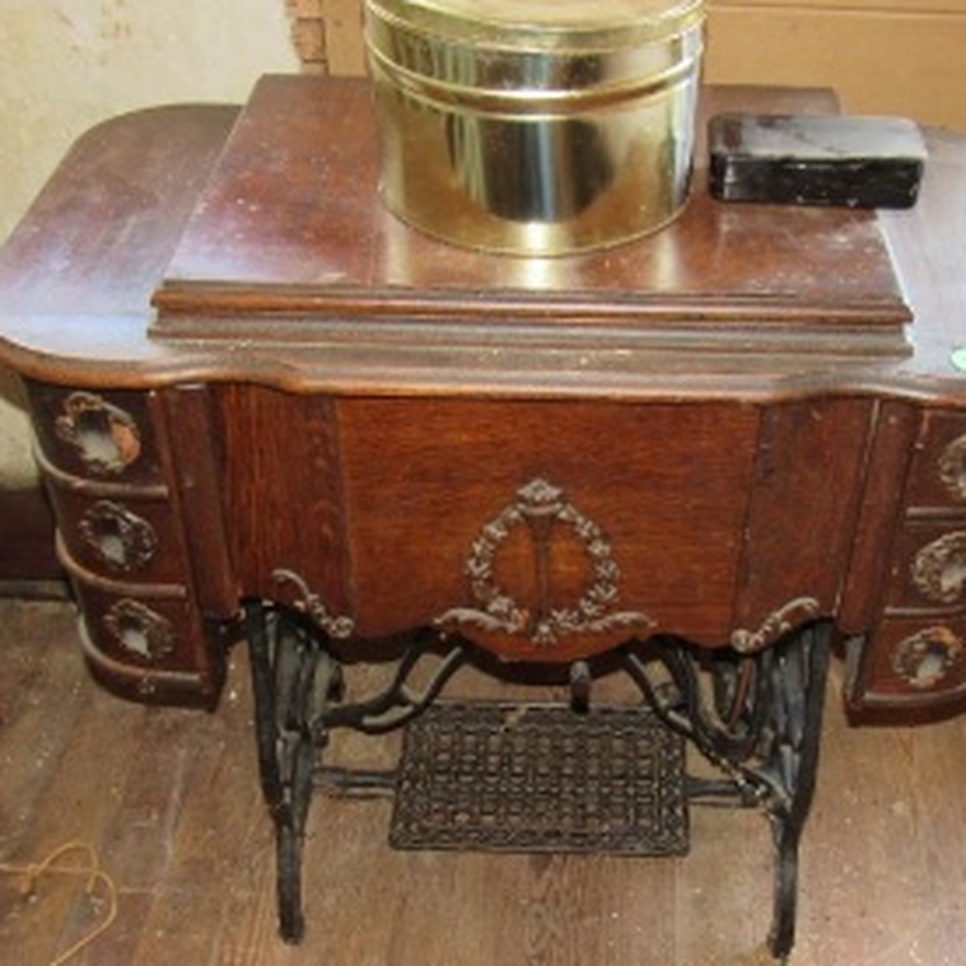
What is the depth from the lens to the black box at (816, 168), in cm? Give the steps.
Opposite edges: (706, 152), (925, 164)
Actual size across the view ≈ 24.5 cm
Apparent size = √((925 - 706)² + (164 - 152)²) = 219 px
Focal length ≈ 1380 px
Distance = focal length · actual size / apparent size = 1380 · 24.5 / 219 = 154.4 cm
